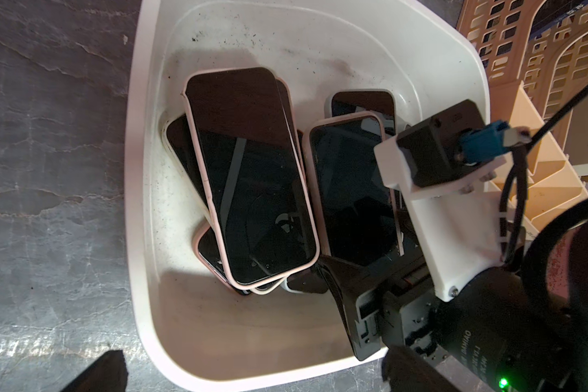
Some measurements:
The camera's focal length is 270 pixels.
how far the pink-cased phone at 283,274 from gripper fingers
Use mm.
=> 107 mm
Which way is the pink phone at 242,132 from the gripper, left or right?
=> left
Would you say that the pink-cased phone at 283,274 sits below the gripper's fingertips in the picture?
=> no
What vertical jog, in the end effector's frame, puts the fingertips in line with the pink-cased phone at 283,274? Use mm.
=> 45 mm down
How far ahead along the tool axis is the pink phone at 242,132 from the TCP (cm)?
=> 14.1 cm
